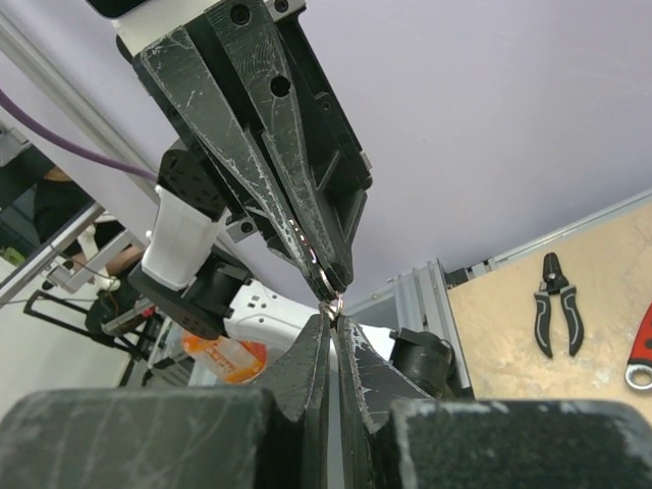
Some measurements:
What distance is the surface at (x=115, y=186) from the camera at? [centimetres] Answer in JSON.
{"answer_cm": 88.8}
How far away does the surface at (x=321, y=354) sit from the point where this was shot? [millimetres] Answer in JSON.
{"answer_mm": 102}
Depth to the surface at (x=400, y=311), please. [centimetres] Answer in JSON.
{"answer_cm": 74.9}
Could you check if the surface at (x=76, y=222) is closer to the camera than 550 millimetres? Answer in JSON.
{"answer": false}
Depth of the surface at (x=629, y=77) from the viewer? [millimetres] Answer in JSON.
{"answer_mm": 583}
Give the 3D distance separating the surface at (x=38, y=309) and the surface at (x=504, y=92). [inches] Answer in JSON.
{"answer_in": 96.3}
